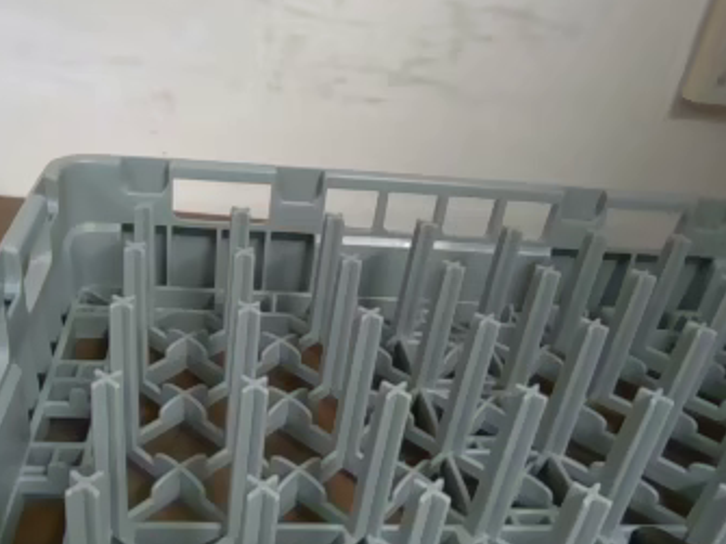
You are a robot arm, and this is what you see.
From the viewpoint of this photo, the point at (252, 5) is 0.549 m away.
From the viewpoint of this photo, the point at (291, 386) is 0.400 m away.
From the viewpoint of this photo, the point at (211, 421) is 0.353 m away.
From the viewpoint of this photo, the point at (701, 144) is 0.656 m away.
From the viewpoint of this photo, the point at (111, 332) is 0.302 m away.
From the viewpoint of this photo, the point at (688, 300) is 0.536 m away.
